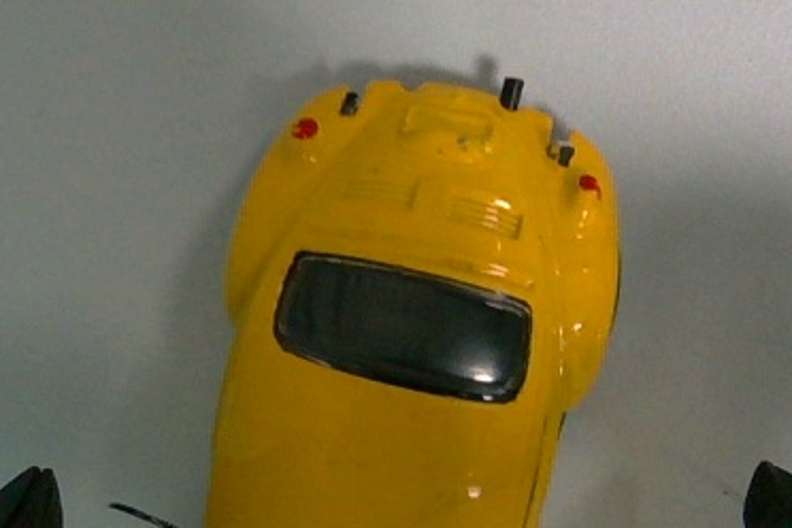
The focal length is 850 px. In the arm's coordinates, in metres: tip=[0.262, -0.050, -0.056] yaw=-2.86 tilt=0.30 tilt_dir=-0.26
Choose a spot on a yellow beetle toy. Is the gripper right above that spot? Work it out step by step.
Yellow beetle toy: pixel (401, 454)
Spot straight below the gripper: (386, 474)
Error right in the picture: about 0.002 m
Error up in the picture: about 0.012 m
Picture right, in the arm's axes = (cos(yaw), sin(yaw)) = (cos(-2.86), sin(-2.86)) = (-0.961, -0.278)
Picture up, in the arm's axes = (-sin(yaw), cos(yaw)) = (0.278, -0.961)
Move = error right * picture right + error up * picture up = 0.002 * (-0.961, -0.278) + 0.012 * (0.278, -0.961) = (0.001, -0.012) m
Goal = tip + move = (0.262, -0.050) + (0.001, -0.012) = (0.263, -0.062) m
Length of the move = sqrt(0.001^2 + (-0.012)^2) = 0.012 m
Lined up (within 0.02 m)? 0.012 < 0.02, so yes
